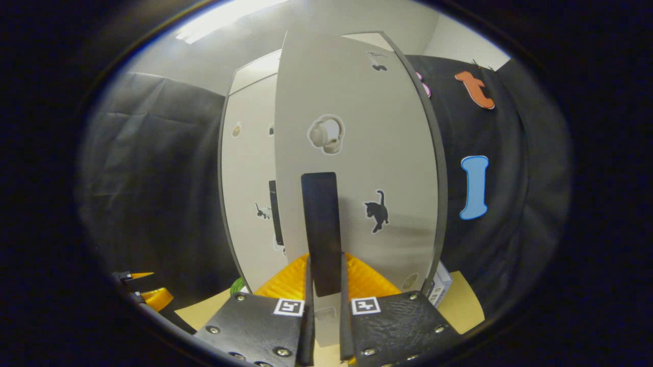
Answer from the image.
**If you stretched a string from the spot at (193,187) straight to the spot at (228,250), how long would it be (m)? Leave out the unit.**
0.255

**So how far away from us is the spot at (296,166) in this picture (m)? Leave out the unit.**
0.144

**I'd like the distance from the camera to the spot at (458,129). I need it in m. Leave out the unit.**
0.234

**What's the depth of the spot at (319,126) in this frame (m)? Leave out the unit.**
0.144

**Is the distance from the camera to the spot at (316,127) smaller than the distance from the camera to the spot at (453,169)? Reply YES or NO.**
YES.

**Work out how far the spot at (228,250) is from the camera's viewpoint. I need it in m. Leave out the unit.**
0.420

